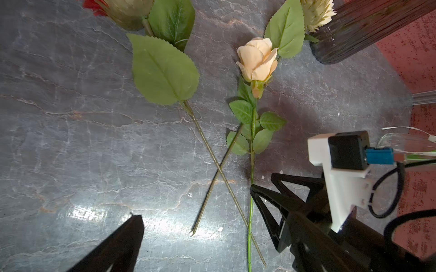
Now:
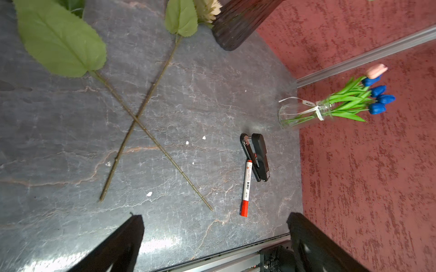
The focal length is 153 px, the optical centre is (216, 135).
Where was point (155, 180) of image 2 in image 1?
[227, 215]
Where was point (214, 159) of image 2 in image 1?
hidden
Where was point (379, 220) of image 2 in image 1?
out of view
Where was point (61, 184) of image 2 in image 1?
[154, 211]
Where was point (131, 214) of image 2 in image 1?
[202, 247]
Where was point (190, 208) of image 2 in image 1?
[256, 250]
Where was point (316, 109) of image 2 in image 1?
out of view
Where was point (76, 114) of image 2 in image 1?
[171, 145]
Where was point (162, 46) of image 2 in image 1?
hidden
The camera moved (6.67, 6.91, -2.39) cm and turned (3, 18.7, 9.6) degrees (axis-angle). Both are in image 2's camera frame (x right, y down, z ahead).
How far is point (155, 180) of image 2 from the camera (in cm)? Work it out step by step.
Match in image 1: (227, 215)
Lens distortion: small
Without the rotation = (227, 215) rotated by (-3, -18.7, -9.6) degrees = (191, 228)
Shift in y = 228 − 180 = 48 px
Pixels from centre = 228 − 135 = 93 px
Depth = (focal length × move down − pixels from centre × move ahead) / shift = (153 × 6.91 − 93 × (-2.39)) / 48 = (1057.23 − (-222.27)) / 48 = 1279.5 / 48 = 26.7 cm
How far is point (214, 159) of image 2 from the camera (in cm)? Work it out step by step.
Match in image 1: hidden, so can't triangulate
Estimated depth ≈ 37.6 cm
